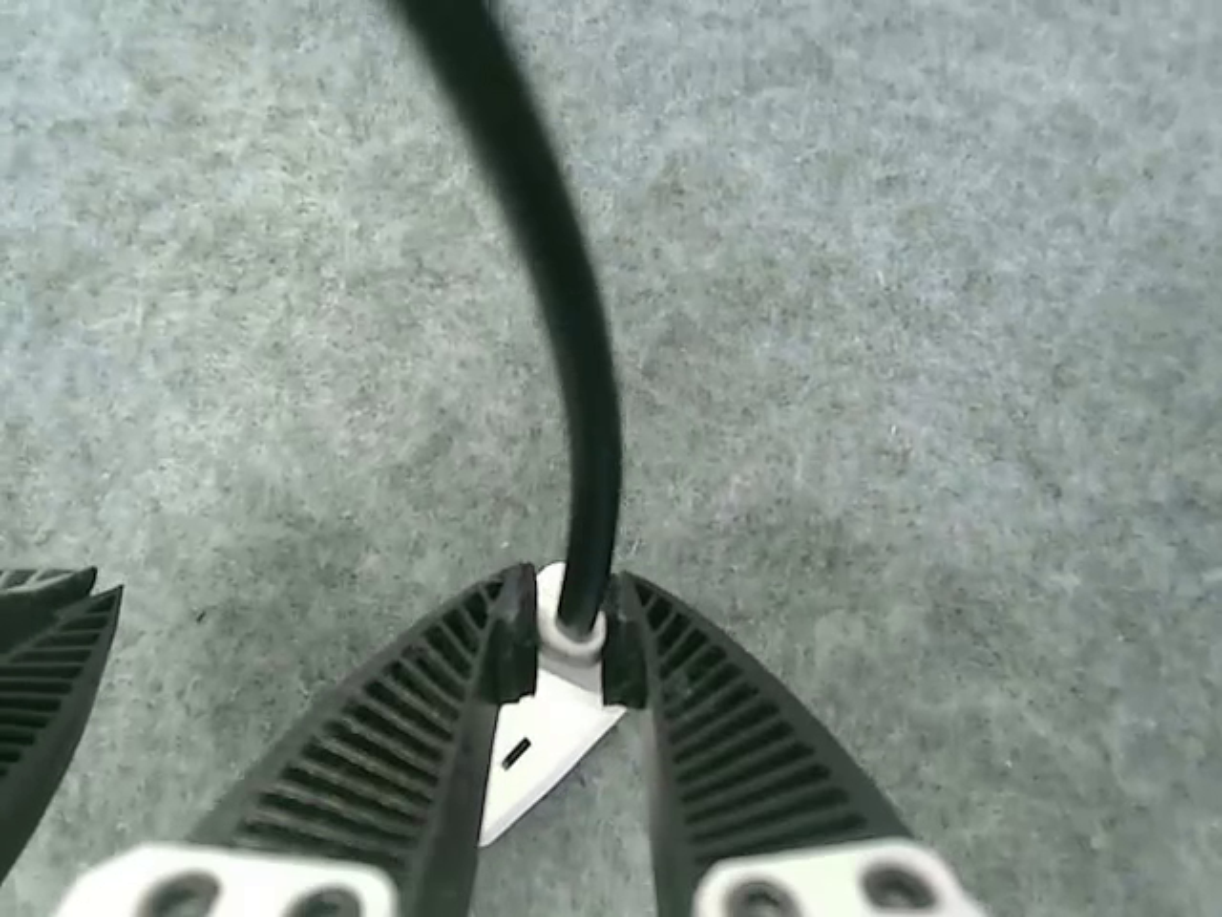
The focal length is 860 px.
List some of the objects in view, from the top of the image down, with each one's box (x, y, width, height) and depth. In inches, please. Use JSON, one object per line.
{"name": "white plastic object", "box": [479, 564, 147, 282], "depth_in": 6.2}
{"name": "white plastic object", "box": [55, 844, 342, 73], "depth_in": 2.8}

